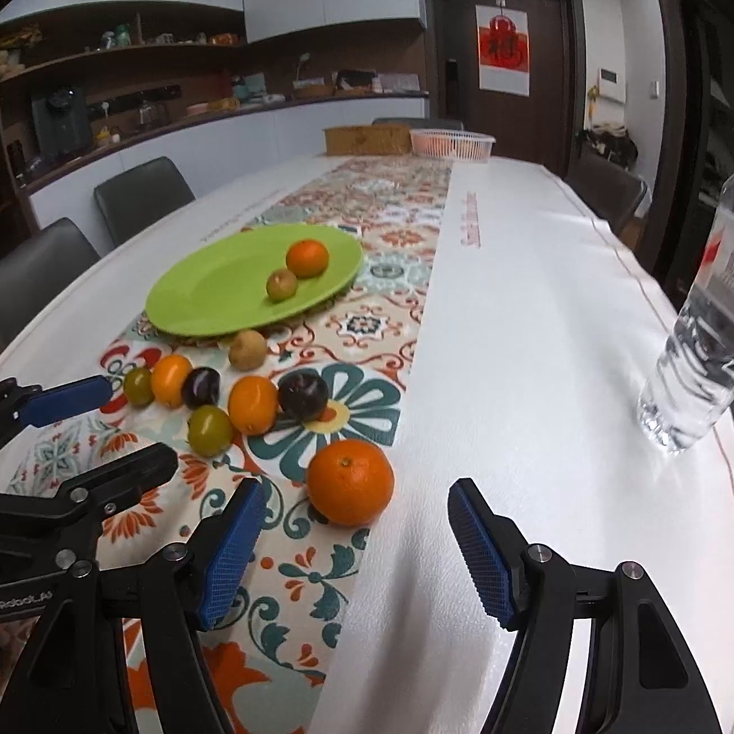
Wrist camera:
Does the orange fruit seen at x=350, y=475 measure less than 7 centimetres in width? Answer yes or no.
yes
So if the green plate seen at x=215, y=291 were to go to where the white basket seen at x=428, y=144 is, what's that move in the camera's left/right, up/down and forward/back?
right by 34.6 centimetres, up by 60.6 centimetres and forward by 49.1 centimetres
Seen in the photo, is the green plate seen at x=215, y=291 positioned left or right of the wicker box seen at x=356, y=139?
left
